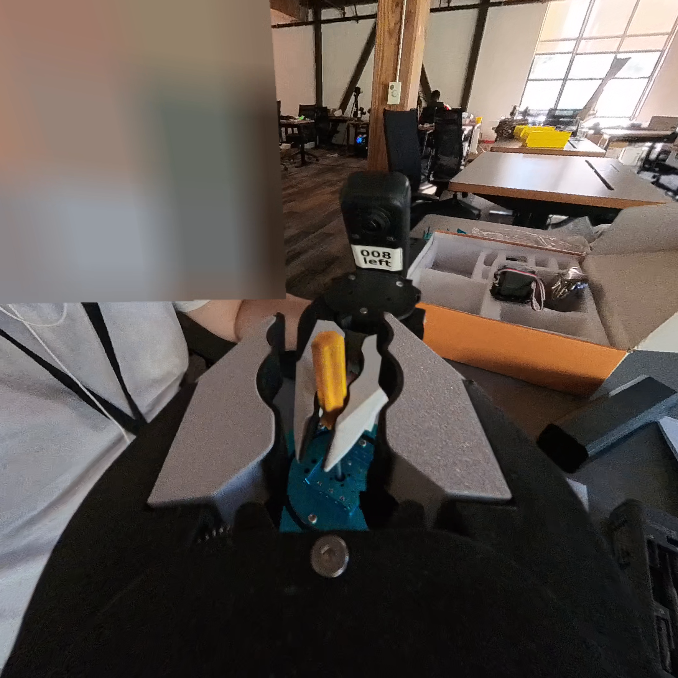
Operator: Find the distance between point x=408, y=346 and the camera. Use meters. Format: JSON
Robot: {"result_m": 0.108}
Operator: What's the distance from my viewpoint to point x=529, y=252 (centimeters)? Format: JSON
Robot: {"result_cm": 62.9}
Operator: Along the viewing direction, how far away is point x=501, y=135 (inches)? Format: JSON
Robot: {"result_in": 124.2}
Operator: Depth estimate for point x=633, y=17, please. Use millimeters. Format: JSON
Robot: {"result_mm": 5077}
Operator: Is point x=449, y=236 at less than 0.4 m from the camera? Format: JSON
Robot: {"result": false}
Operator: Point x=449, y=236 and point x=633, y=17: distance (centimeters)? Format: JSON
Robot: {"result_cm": 801.1}
